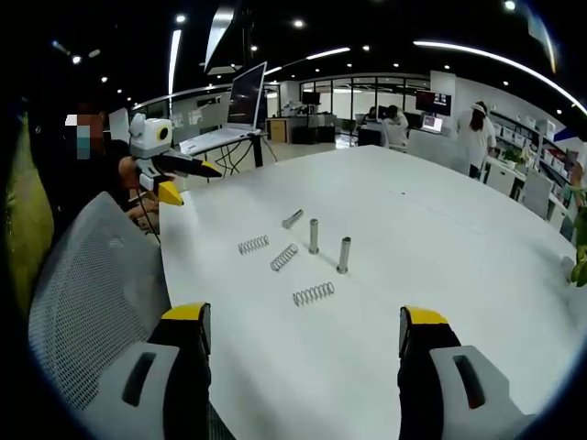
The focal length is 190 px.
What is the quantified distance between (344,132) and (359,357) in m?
6.014

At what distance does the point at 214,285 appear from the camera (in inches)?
10.07

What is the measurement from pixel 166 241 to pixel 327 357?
0.380 meters

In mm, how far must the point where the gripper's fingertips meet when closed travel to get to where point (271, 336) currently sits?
103

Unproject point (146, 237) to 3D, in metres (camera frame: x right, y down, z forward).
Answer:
(-0.316, 0.029, 0.303)

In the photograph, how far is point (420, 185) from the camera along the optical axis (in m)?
0.559

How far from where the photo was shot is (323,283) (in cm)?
25.8

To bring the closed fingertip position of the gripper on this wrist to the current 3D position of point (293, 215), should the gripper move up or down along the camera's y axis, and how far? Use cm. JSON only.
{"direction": "up", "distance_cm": 7.8}

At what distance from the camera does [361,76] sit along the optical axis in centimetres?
446.6

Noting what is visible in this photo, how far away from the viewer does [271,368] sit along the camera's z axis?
0.160 meters

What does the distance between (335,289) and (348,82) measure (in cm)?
655.9

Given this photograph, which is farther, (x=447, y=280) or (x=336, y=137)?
(x=336, y=137)

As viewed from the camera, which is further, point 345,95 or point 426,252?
point 345,95

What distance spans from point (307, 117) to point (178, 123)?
3.783 meters

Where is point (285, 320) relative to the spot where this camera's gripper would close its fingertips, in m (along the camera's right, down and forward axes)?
(-0.023, 0.054, 0.086)

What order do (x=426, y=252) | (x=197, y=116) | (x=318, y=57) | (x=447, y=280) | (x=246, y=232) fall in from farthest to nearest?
(x=197, y=116)
(x=318, y=57)
(x=246, y=232)
(x=426, y=252)
(x=447, y=280)

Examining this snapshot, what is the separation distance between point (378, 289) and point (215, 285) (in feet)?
0.759

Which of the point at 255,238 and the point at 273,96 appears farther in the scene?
the point at 273,96

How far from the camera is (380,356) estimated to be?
16.3 centimetres

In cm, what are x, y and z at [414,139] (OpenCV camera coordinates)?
(70.4, -52.6, 98.6)

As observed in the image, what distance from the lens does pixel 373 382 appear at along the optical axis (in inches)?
5.42

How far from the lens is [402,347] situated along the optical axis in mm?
77

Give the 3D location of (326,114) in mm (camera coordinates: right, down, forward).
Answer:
(703, -3014, 4706)

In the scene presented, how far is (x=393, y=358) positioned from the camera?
15.7cm

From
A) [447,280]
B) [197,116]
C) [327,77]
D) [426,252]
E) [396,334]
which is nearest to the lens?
[396,334]

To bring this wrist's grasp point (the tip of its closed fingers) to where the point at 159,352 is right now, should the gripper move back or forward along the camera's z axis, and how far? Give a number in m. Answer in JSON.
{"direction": "back", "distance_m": 0.072}

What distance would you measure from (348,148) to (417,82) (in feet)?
18.303
